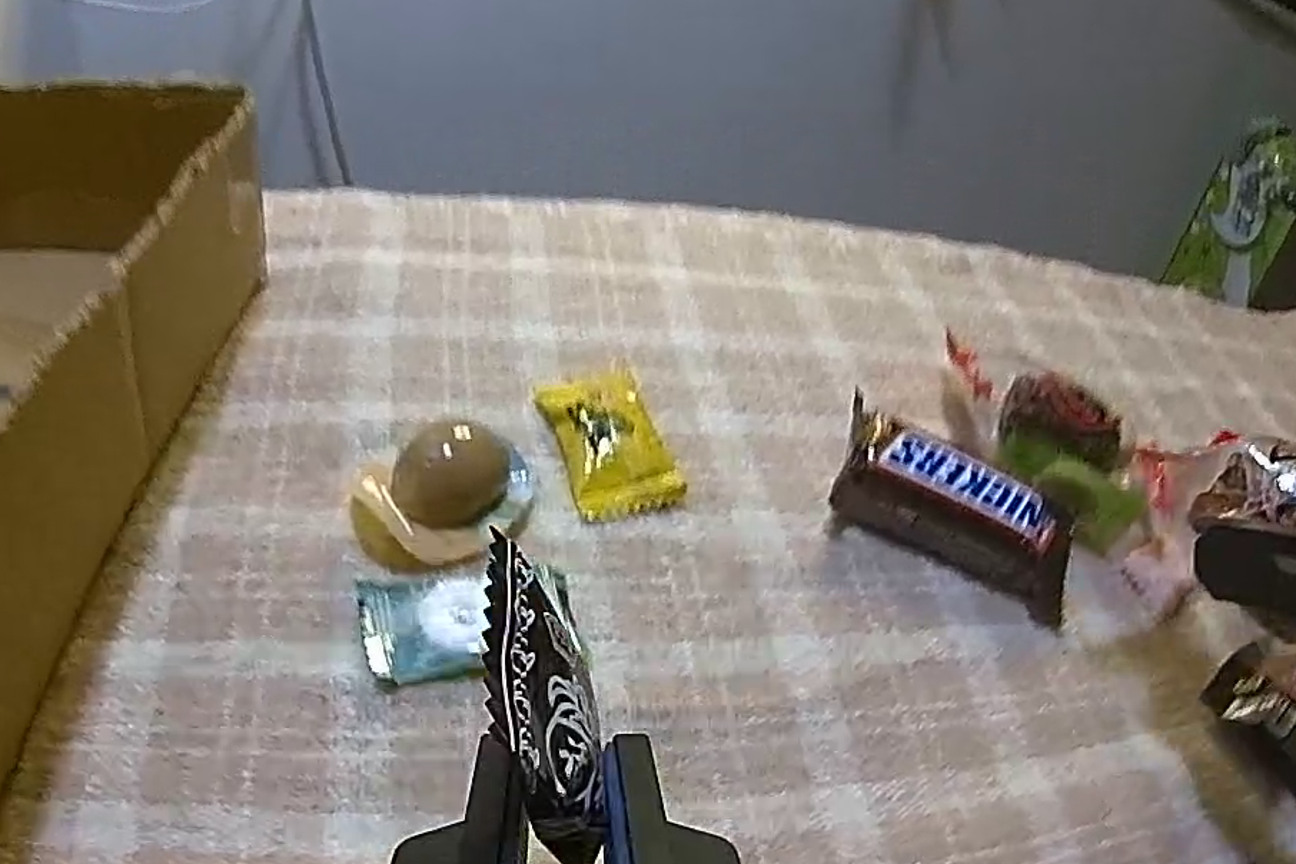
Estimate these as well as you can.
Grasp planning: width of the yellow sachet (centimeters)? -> Probably around 2.5 cm.
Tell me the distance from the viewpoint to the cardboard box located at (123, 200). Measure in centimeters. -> Its depth is about 24.8 cm.
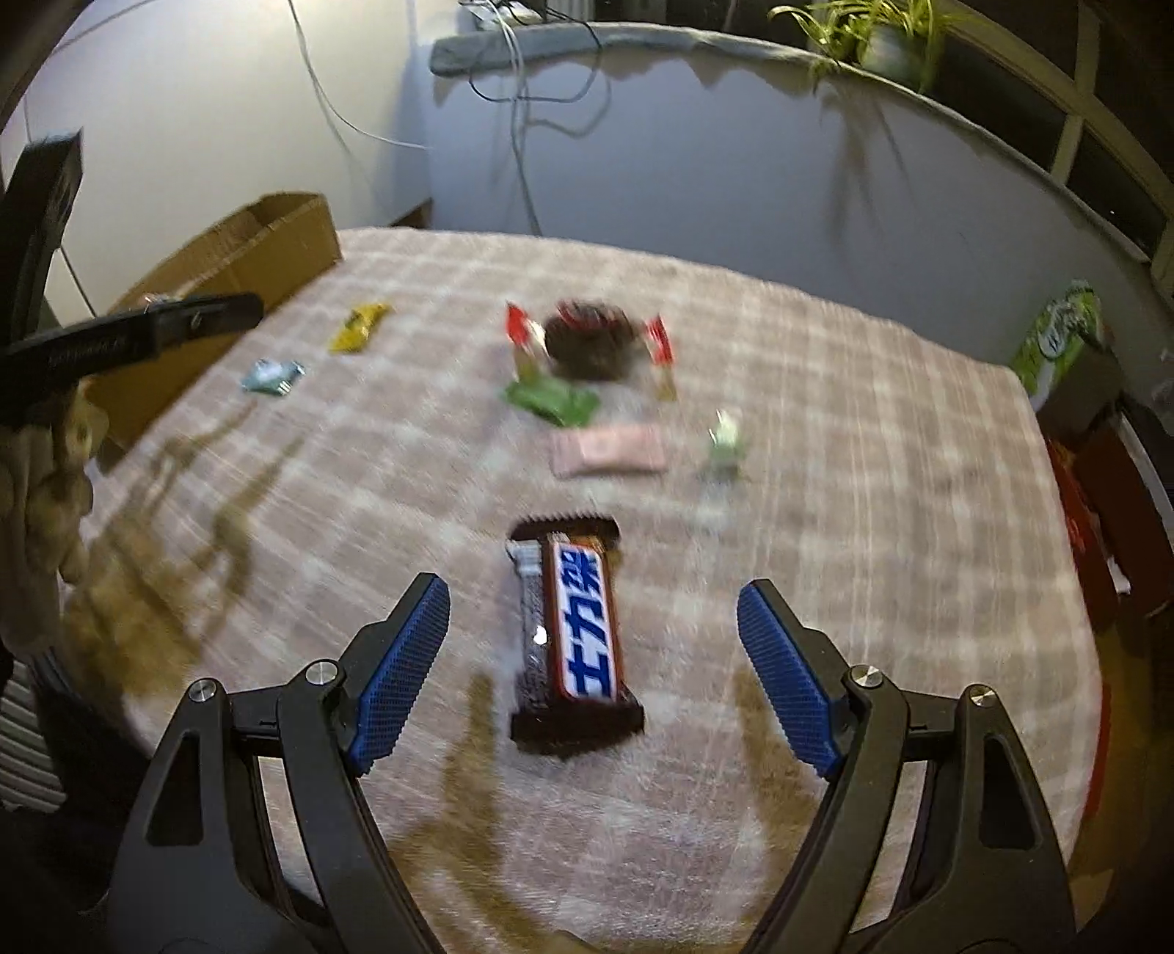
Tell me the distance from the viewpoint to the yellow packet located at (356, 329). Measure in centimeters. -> Its depth is about 24.6 cm.
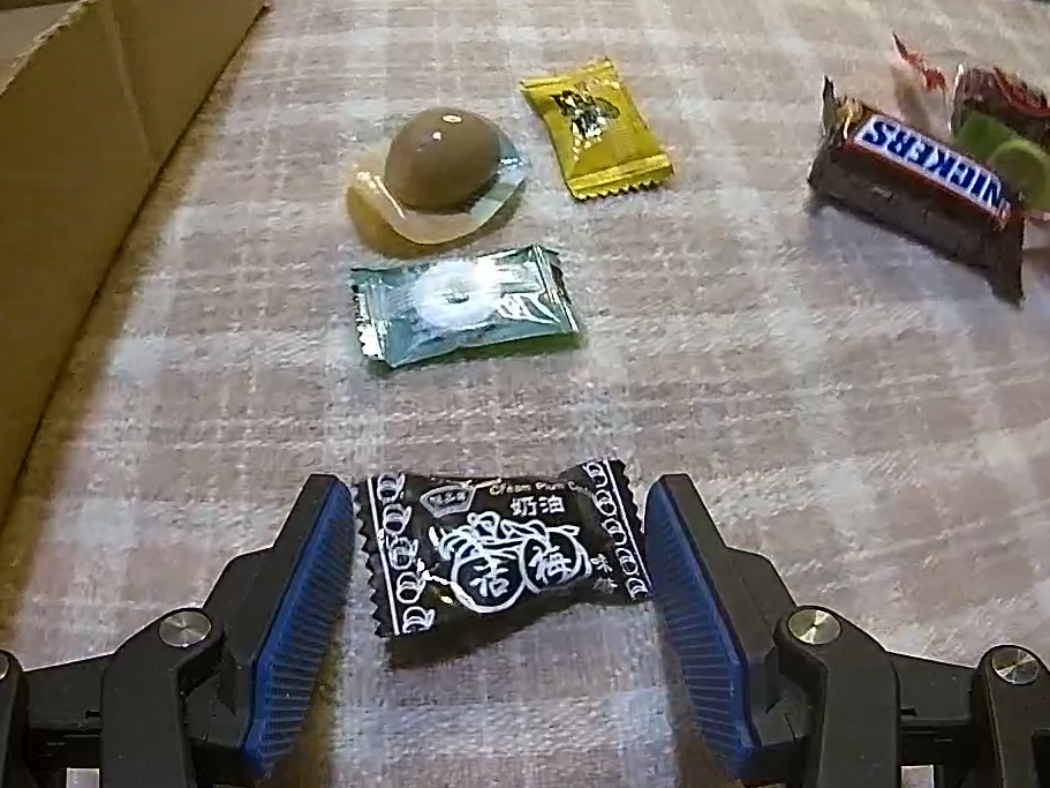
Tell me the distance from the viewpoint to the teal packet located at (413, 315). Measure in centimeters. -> Its depth is about 14.3 cm.
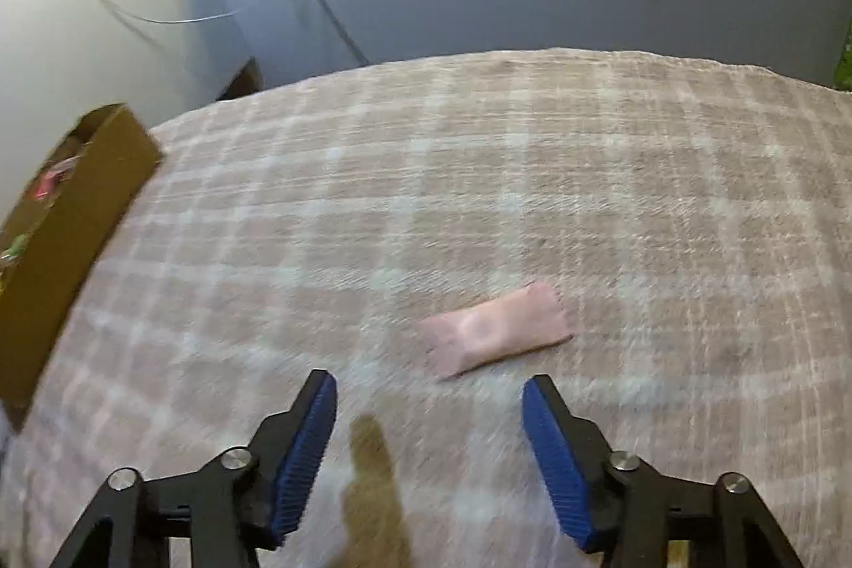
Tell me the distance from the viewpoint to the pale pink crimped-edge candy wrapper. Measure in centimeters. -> Its depth is about 13.2 cm.
